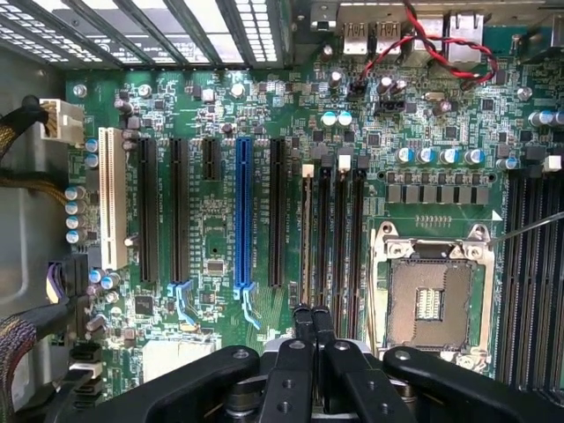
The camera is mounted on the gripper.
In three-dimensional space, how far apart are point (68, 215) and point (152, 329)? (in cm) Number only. 9.3
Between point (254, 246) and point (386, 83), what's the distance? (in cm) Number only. 12.5
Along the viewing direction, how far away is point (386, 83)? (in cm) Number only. 19.6
